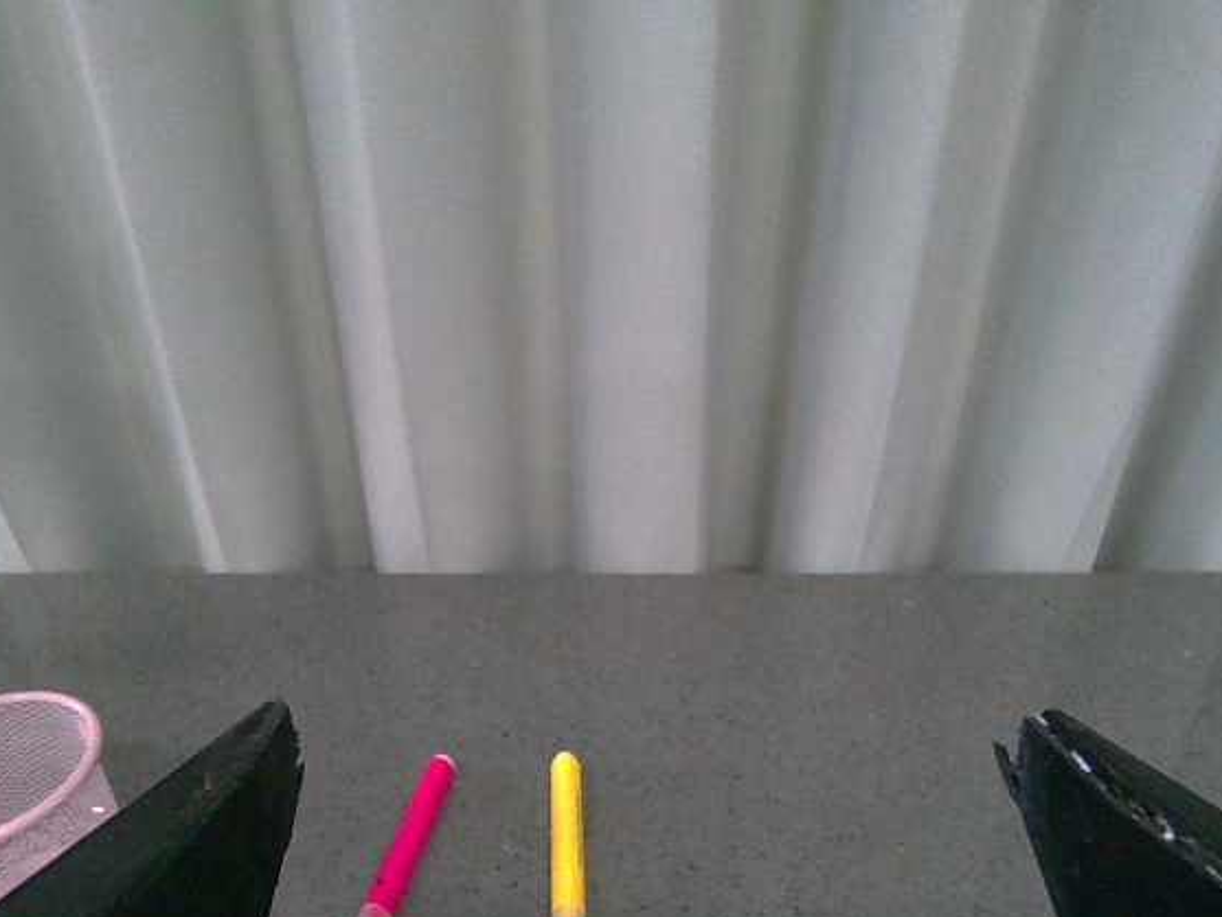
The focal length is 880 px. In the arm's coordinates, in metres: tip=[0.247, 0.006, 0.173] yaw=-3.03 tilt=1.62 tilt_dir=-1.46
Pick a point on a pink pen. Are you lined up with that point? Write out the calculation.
Pink pen: pixel (398, 867)
Spot straight below the gripper: below the image
Offset right in the image: about -0.096 m
Offset up in the image: about 0.210 m
Image right, in the arm's axes = (cos(yaw), sin(yaw)) = (cos(-3.03), sin(-3.03)) = (-0.994, -0.111)
Image up, in the arm's axes = (-sin(yaw), cos(yaw)) = (0.111, -0.994)
Move = offset right * image right + offset up * image up = -0.096 * (-0.994, -0.111) + 0.210 * (0.111, -0.994) = (0.119, -0.198) m
Target = tip + move = (0.247, 0.006) + (0.119, -0.198) = (0.366, -0.192) m
Length of the move = sqrt(0.119^2 + (-0.198)^2) = 0.231 m
Lined up (within 0.02 m)? 0.231 >= 0.02, so no
